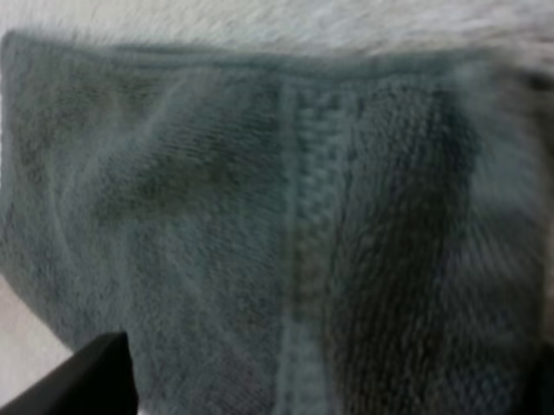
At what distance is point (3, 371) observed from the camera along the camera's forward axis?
1.304ft
